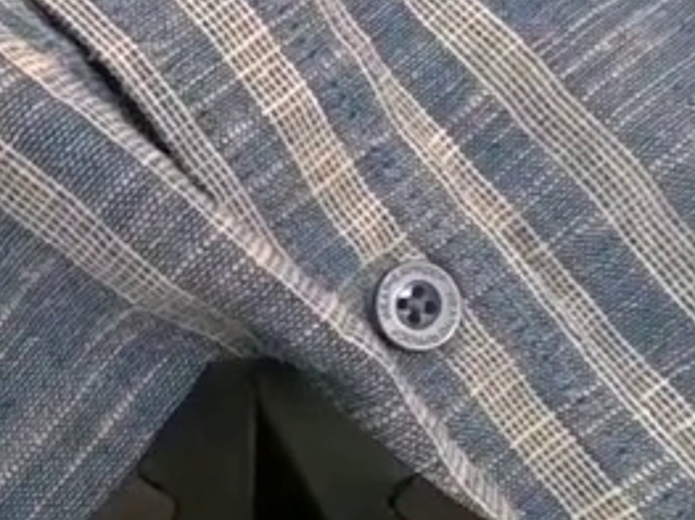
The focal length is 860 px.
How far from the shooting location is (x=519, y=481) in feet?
0.431

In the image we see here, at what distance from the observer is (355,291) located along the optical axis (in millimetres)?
123

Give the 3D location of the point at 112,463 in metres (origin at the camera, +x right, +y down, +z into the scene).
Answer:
(-0.031, 0.027, 0.111)

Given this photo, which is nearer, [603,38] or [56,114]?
[56,114]

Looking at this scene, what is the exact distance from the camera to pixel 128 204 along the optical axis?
102 millimetres

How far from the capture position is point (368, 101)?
12.8cm

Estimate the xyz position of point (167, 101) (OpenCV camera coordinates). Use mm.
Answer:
(-24, -21, 112)

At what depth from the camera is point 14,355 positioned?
107 mm

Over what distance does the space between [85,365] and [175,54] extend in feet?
0.143

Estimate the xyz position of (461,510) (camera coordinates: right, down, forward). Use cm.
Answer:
(0.9, 2.0, 7.1)

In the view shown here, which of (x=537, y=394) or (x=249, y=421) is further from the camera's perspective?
(x=537, y=394)

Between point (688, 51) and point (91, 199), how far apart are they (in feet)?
0.320

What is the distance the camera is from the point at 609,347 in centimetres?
14.2

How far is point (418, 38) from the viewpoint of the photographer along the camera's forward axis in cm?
13.4

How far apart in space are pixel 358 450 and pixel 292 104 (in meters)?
0.056

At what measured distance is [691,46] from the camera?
0.481 ft

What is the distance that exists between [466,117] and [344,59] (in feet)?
0.072

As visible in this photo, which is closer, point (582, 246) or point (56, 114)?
point (56, 114)

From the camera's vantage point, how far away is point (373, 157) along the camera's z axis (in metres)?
0.127
